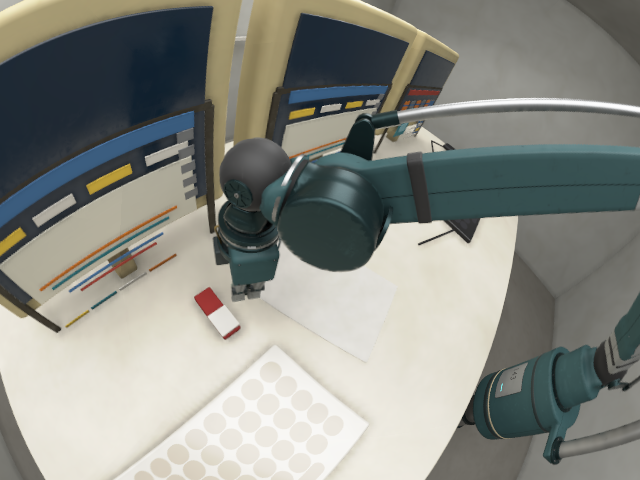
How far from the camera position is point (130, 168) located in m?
0.348

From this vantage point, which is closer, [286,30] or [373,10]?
[286,30]

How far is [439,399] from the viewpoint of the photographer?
1.845ft

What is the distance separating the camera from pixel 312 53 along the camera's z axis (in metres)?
0.465

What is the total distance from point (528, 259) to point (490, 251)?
7.201 ft

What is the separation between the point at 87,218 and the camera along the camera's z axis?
32.4 centimetres

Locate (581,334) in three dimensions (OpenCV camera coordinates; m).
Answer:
(2.576, 0.931, 1.416)

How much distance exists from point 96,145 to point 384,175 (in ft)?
1.381

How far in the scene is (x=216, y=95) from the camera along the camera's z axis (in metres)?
0.398

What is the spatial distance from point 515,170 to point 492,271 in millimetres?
986

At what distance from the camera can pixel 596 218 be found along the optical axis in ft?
5.053

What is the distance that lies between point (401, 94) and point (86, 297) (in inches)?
52.99

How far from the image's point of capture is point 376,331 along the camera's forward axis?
64.7 cm

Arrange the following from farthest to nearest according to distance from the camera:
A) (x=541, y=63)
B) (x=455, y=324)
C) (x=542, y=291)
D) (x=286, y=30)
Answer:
(x=542, y=291) > (x=541, y=63) > (x=455, y=324) > (x=286, y=30)

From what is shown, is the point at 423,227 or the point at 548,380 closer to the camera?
the point at 548,380

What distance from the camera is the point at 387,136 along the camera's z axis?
1.371 meters

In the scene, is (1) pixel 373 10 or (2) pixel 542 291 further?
(2) pixel 542 291

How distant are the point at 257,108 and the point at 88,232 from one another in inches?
17.38

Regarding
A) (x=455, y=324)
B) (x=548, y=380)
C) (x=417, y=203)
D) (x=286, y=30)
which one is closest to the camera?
(x=417, y=203)

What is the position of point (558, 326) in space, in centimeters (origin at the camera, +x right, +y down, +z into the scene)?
(269.3, 97.7, 184.8)

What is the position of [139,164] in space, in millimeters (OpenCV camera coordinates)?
(-324, -135, 362)

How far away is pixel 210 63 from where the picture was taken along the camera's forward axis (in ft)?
1.099

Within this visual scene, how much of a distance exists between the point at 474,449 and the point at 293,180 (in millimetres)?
1963
